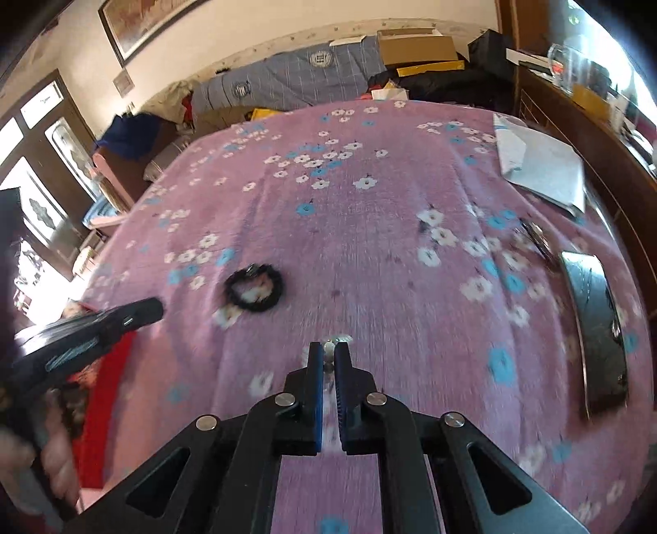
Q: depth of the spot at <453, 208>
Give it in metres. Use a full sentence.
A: Seen from the camera, the spot at <453, 208> lies at a depth of 0.229m.
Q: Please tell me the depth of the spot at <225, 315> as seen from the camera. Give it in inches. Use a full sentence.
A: In this image, the depth of the spot at <225, 315> is roughly 8.8in.
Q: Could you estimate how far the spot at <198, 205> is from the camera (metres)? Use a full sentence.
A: The spot at <198, 205> sits 0.347m from the camera.
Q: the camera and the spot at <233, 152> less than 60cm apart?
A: Yes
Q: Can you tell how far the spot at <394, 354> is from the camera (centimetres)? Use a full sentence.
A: Looking through the camera, the spot at <394, 354> is about 17.1cm away.
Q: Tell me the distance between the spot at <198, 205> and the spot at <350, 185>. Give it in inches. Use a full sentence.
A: The straight-line distance between the spot at <198, 205> and the spot at <350, 185> is 9.3in.
